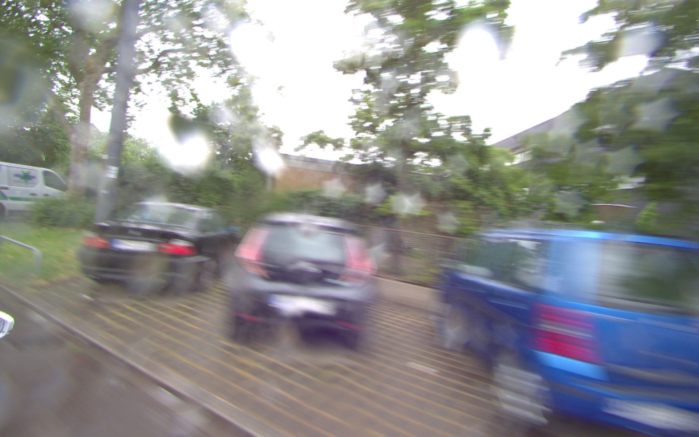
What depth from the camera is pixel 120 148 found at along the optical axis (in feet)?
32.7

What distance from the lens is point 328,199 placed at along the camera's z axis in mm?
10559

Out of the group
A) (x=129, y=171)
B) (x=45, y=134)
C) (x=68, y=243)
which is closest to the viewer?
(x=68, y=243)

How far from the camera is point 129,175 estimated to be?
1578cm

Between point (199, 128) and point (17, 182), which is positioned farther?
point (199, 128)

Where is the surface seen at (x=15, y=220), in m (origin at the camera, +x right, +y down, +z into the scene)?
(-11.92, -0.25, 12.77)

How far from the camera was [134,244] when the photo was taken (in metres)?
5.10

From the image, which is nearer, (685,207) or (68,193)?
(685,207)

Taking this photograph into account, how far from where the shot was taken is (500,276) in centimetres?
385

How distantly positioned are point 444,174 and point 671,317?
16999 millimetres

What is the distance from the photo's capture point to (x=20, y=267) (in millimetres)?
5881

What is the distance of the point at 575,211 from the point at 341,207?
11987 mm

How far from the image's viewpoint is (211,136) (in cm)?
3120

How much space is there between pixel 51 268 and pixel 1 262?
89cm

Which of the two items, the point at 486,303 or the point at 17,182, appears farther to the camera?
the point at 17,182

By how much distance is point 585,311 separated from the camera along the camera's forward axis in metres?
2.56

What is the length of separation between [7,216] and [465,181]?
17439 mm

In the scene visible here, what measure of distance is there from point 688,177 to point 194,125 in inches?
1400

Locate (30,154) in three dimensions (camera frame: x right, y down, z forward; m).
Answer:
(-25.25, -5.57, 28.24)

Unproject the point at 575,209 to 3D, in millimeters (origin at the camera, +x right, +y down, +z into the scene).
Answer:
(10744, -872, 17183)

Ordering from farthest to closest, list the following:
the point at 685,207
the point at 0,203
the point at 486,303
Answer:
1. the point at 0,203
2. the point at 685,207
3. the point at 486,303

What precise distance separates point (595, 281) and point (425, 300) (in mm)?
3771

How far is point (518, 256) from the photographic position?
3.69 m
